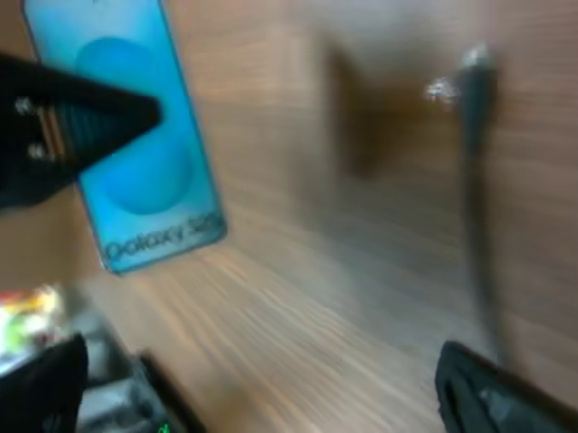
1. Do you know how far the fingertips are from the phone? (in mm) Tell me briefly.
Measured at the fingertips, my distance to the phone is 177 mm.
